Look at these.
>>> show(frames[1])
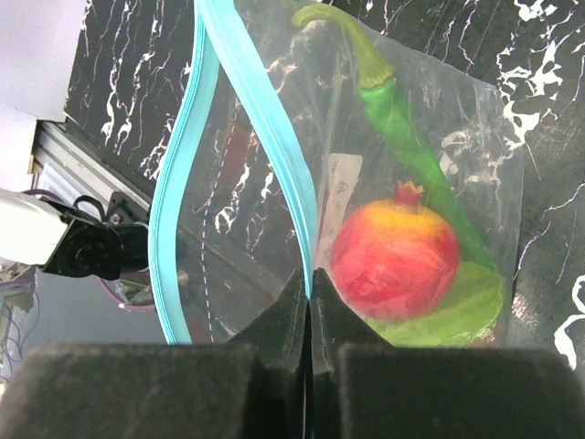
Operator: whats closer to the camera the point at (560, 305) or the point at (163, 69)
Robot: point at (560, 305)
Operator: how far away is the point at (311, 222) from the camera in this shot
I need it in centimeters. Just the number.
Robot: 12
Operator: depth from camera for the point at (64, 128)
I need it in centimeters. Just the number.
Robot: 66
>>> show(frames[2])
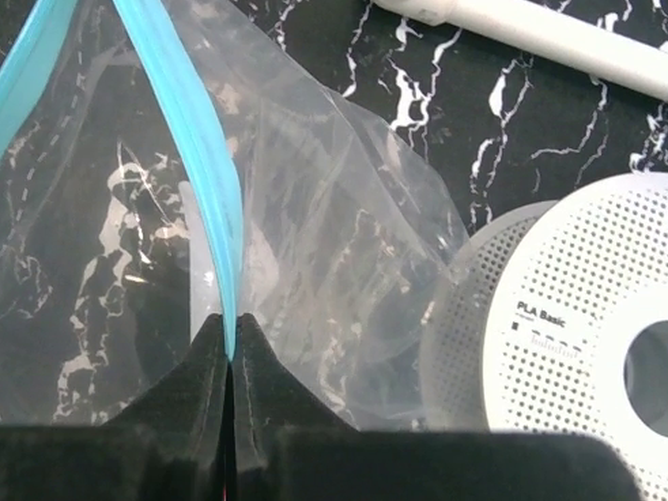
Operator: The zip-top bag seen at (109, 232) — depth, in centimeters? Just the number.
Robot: 29
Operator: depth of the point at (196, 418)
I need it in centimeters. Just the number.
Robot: 8
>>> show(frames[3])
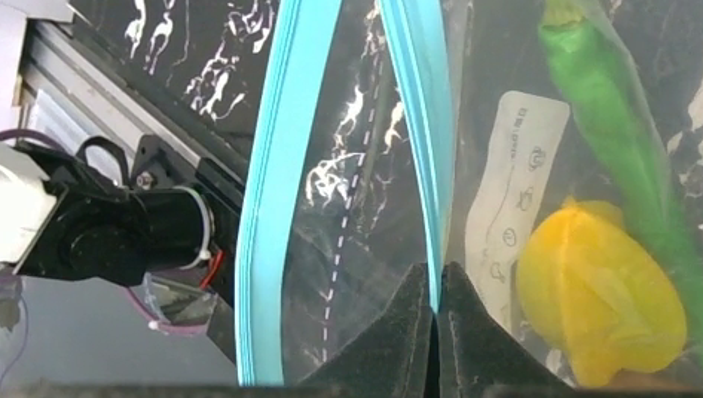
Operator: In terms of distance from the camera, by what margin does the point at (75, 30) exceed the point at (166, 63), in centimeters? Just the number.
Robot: 11
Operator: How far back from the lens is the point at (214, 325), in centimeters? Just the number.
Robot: 54
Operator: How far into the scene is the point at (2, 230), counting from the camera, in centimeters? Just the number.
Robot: 40
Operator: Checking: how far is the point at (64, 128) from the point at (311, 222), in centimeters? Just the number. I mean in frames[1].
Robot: 67
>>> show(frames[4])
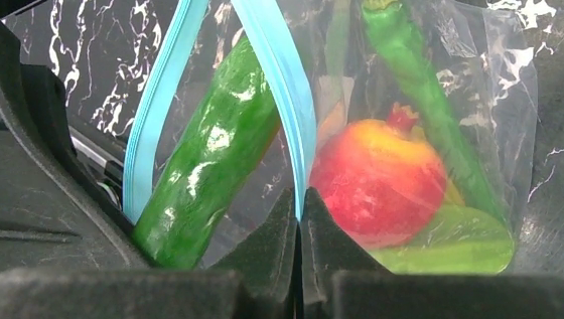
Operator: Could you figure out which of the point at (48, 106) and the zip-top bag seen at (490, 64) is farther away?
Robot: zip-top bag seen at (490, 64)
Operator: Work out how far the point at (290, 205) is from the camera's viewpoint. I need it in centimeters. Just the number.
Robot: 12
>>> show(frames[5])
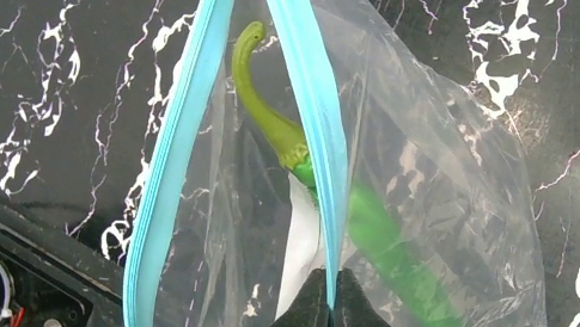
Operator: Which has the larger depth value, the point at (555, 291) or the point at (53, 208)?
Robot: point at (53, 208)
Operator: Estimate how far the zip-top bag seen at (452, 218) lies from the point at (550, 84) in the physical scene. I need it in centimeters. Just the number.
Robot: 10
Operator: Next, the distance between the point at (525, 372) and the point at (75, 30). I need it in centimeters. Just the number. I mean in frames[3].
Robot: 68
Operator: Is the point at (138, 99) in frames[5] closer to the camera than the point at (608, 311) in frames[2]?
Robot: Nope.
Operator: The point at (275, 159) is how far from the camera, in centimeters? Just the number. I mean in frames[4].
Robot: 41
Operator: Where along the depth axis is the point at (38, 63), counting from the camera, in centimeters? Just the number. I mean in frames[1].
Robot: 63
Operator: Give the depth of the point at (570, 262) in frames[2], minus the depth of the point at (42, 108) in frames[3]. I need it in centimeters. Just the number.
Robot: -42
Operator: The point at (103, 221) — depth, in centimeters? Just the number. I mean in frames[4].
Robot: 15
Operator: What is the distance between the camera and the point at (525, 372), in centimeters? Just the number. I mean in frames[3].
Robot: 8
